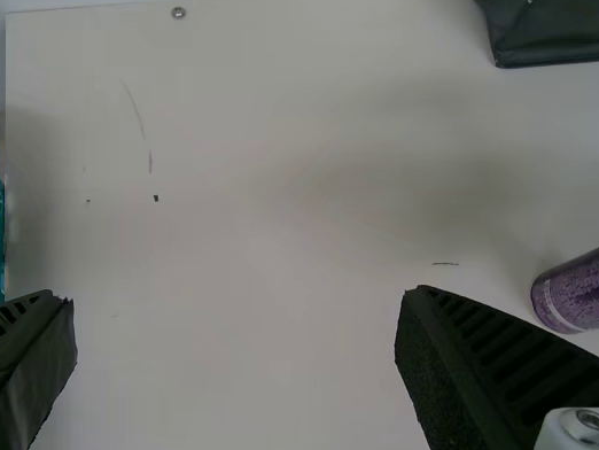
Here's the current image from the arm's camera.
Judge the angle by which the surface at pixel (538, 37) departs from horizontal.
89 degrees
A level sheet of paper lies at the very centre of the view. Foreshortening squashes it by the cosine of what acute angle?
24 degrees
